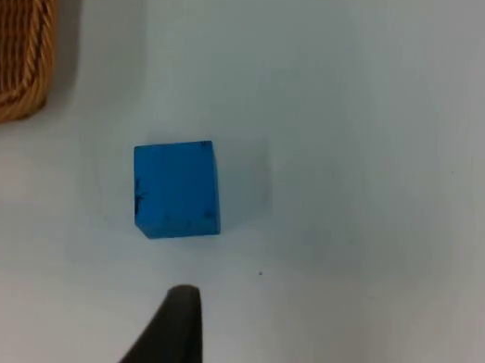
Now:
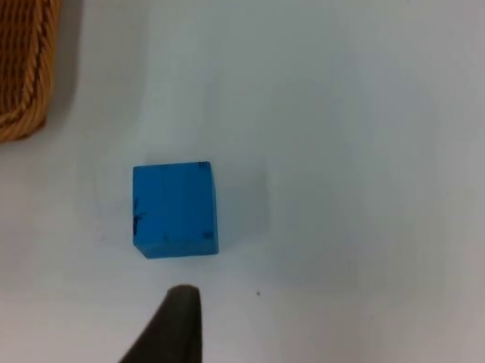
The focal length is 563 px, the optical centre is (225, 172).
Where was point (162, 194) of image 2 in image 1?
[164, 173]
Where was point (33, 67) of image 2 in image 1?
[35, 44]
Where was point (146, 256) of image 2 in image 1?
[148, 237]
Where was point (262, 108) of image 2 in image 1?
[264, 89]
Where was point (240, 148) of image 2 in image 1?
[242, 129]
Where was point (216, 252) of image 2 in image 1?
[218, 232]
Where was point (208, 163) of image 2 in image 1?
[209, 142]
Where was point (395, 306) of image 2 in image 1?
[396, 287]
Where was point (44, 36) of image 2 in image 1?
[44, 14]
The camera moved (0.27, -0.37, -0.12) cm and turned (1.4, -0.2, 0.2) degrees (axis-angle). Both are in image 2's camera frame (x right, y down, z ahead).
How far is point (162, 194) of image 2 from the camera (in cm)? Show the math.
In image 1: (164, 173)
Lens distortion: small
Without the rotation = (164, 173) rotated by (-1.4, 0.2, -0.2) degrees = (166, 187)
Shift in y = 187 - 194 = -7 px, too small to triangulate
Depth by eye ≈ 34.6 cm
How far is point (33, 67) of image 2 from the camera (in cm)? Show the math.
In image 1: (35, 44)
Lens distortion: small
Without the rotation = (35, 44) rotated by (-1.4, 0.2, -0.2) degrees = (38, 59)
Shift in y = 59 - 67 = -8 px, too small to triangulate
Depth by eye ≈ 36.1 cm
